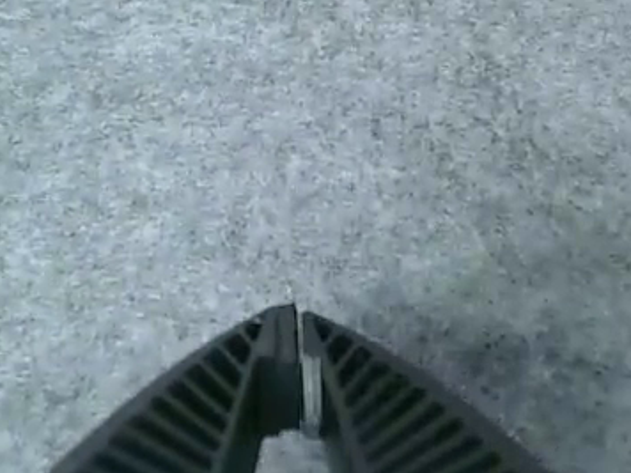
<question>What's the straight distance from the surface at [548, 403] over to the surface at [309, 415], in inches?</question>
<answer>3.2 inches</answer>
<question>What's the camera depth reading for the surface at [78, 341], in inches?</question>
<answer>7.3 inches</answer>
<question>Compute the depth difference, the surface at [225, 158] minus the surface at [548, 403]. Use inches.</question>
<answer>1.2 inches</answer>
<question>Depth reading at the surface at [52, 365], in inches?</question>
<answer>7.2 inches</answer>
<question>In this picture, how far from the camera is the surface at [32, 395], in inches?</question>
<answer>7.1 inches</answer>
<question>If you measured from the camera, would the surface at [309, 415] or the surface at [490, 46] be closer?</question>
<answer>The surface at [309, 415]</answer>
